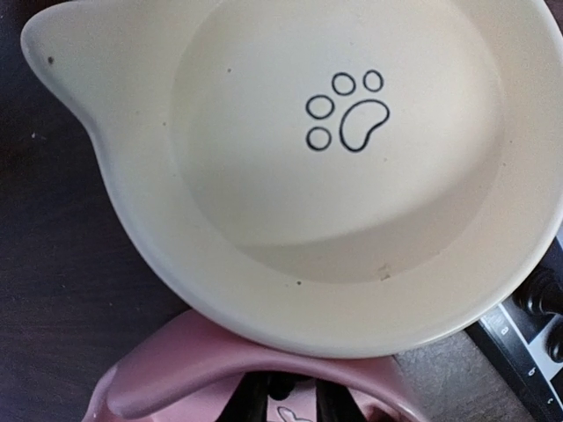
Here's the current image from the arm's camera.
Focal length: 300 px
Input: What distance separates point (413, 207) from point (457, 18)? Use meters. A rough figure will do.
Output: 0.07 m
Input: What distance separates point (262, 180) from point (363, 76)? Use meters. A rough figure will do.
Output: 0.04 m
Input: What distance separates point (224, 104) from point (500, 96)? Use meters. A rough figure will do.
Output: 0.09 m
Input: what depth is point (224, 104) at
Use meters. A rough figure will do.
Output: 0.08 m
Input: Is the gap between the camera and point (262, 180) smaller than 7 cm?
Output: no
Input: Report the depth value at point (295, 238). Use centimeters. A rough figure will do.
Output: 9 cm
